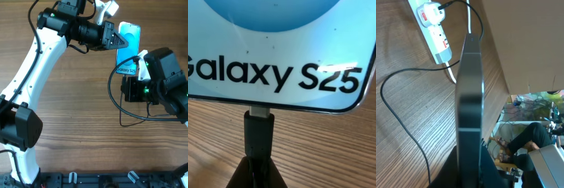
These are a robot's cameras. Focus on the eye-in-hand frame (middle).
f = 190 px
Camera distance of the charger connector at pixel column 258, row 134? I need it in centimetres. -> 8.1 cm.
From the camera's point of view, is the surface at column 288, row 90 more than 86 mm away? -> Nope.
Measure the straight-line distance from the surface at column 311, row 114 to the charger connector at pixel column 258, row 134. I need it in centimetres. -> 23.3 cm.
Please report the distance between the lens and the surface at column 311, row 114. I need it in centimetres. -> 30.7 cm.
